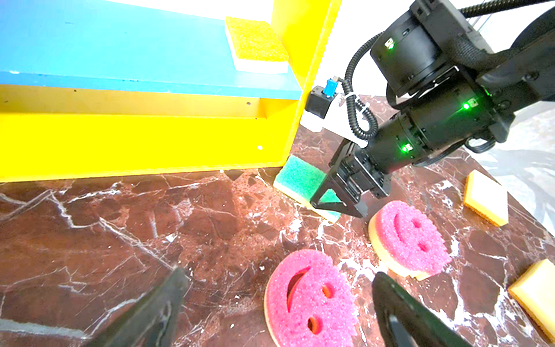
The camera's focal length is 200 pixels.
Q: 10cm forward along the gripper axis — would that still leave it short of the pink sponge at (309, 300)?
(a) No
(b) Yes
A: (a) No
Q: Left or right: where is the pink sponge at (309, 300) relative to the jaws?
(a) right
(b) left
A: (a) right
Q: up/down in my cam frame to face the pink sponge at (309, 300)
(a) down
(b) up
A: (a) down
